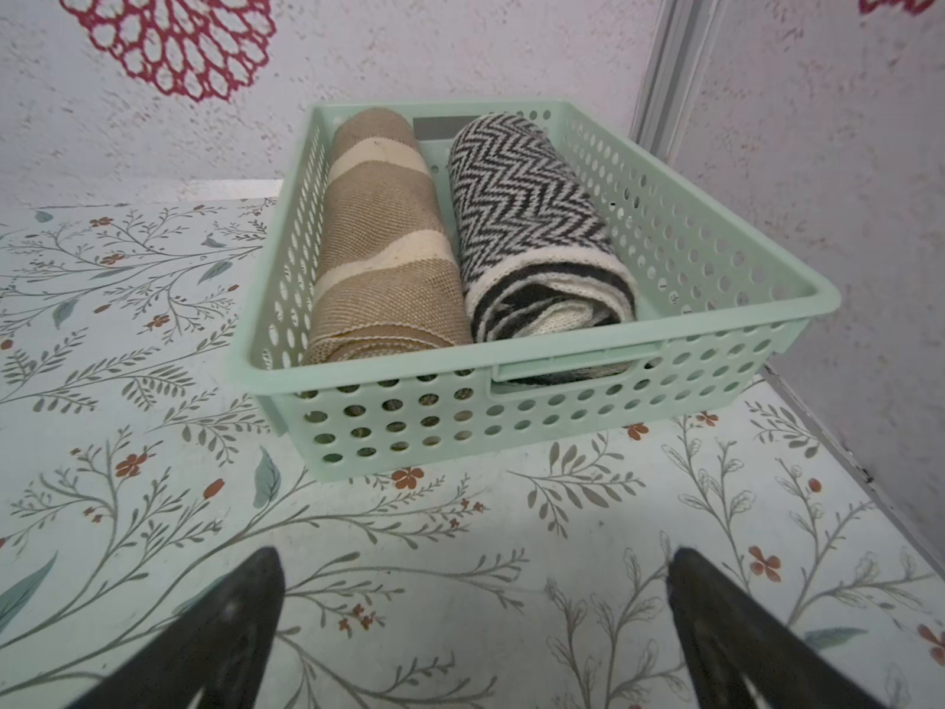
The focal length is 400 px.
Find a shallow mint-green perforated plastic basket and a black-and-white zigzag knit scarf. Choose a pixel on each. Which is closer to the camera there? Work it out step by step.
Shallow mint-green perforated plastic basket: pixel (390, 412), depth ≈ 16.4 cm
Black-and-white zigzag knit scarf: pixel (547, 279), depth ≈ 18.5 cm
Depths: 16.4 < 18.5
Closer to the camera: shallow mint-green perforated plastic basket
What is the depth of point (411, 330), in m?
0.165
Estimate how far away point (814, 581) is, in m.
0.171
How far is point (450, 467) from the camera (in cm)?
20.4
